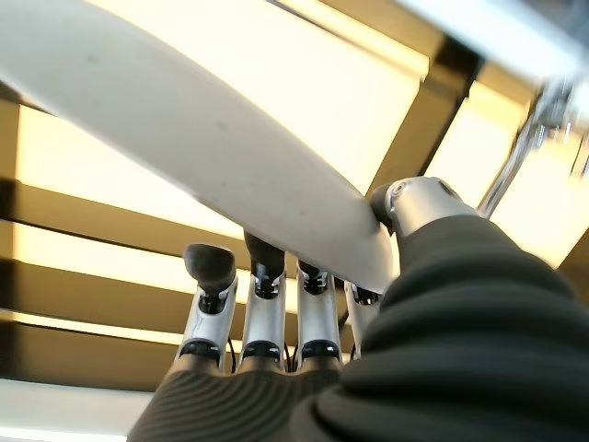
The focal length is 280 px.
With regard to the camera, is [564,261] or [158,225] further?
[564,261]

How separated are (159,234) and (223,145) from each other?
0.438m

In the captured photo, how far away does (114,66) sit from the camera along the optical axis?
0.063m

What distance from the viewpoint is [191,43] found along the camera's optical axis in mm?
347

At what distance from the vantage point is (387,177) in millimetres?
448

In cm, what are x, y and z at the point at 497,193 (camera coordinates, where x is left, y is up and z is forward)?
(-30.1, 4.5, 40.5)

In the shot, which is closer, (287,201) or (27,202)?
(287,201)

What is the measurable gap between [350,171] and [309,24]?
0.683 ft

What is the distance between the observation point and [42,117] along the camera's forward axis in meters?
0.374

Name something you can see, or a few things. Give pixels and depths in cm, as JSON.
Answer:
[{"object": "plate", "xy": [213, 138], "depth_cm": 6.9}]

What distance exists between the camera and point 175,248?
46.5 centimetres

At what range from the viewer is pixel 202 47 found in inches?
13.81

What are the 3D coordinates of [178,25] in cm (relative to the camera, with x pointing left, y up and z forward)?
(13.0, 23.9, 33.8)

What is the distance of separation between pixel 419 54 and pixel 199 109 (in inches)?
17.69

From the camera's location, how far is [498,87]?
42.0 centimetres

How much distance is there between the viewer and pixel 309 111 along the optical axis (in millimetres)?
404
